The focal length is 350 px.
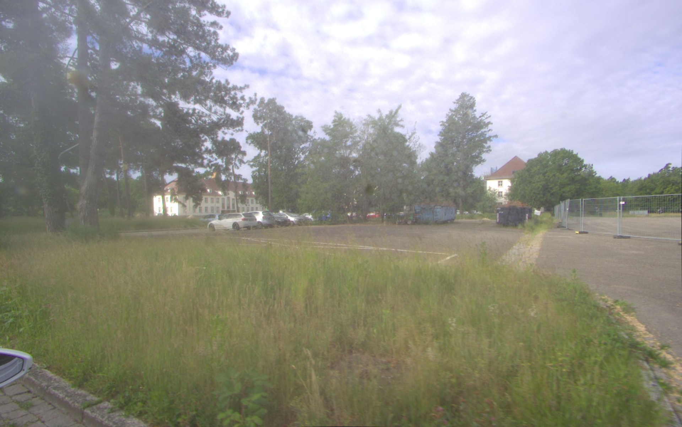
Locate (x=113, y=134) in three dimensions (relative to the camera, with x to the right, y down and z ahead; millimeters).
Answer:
(-13690, -4956, 20992)

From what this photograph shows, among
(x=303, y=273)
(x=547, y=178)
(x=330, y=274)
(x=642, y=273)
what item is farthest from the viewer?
(x=547, y=178)

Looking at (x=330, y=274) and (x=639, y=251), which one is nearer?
(x=330, y=274)

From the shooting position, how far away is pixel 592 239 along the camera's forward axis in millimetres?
17092

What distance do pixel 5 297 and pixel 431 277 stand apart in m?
6.22

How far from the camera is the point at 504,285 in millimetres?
5552

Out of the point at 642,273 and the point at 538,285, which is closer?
the point at 538,285

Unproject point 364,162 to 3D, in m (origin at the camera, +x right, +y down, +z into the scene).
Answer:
(2.26, -5.35, 33.45)

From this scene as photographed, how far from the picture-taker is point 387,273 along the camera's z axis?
5.02 metres

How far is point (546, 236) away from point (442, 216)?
12.6 meters

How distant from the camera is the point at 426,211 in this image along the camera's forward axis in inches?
1261

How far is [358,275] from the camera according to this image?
5.28 m

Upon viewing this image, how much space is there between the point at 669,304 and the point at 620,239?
14.2 metres

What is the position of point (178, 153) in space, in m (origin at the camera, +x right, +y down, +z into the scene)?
(-10.15, -3.95, 21.71)

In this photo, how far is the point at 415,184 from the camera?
30948 millimetres

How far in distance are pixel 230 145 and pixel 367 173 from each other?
1563 cm

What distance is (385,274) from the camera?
4909 millimetres

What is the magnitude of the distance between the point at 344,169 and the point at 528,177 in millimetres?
50318

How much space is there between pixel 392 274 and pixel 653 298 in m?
4.77

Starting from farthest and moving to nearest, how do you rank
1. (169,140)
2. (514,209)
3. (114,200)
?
1. (114,200)
2. (514,209)
3. (169,140)

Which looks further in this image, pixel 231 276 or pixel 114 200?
pixel 114 200

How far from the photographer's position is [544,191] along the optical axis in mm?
70701

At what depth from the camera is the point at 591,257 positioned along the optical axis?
10885mm
